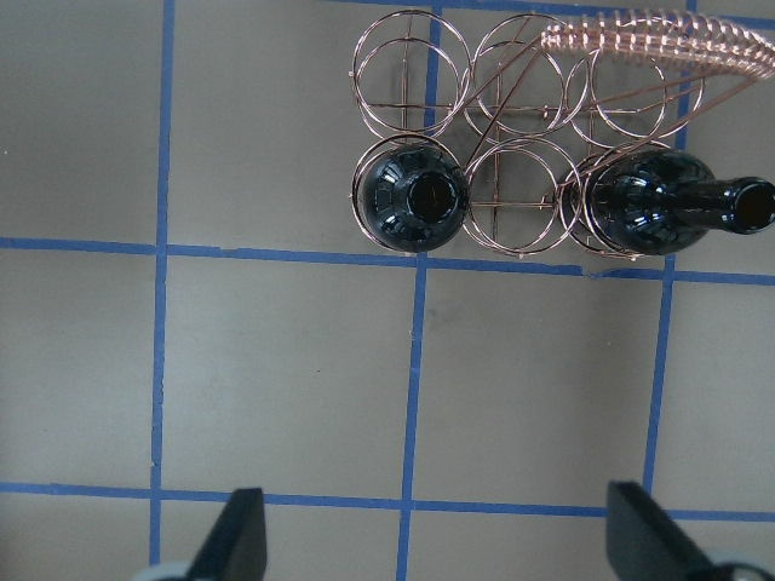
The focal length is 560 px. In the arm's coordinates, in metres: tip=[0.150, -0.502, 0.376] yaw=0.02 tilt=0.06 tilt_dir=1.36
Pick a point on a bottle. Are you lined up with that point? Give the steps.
Bottle: pixel (658, 200)
Going straight down, the gripper lands at: (399, 338)
Gap right in the image ≈ 0.158 m
Gap up in the image ≈ 0.106 m
Image right, in the arm's axes = (cos(yaw), sin(yaw)) = (cos(0.02), sin(0.02)) = (1.000, 0.020)
Image up, in the arm's axes = (-sin(yaw), cos(yaw)) = (-0.020, 1.000)
Move = gap right * image right + gap up * image up = 0.158 * (1.000, 0.020) + 0.106 * (-0.020, 1.000) = (0.156, 0.109) m
New position = tip + move = (0.150, -0.502) + (0.156, 0.109) = (0.306, -0.393) m
Length of the move = sqrt(0.156^2 + 0.109^2) = 0.190 m
Lined up (within 0.02 m)? 0.190 >= 0.02, so no
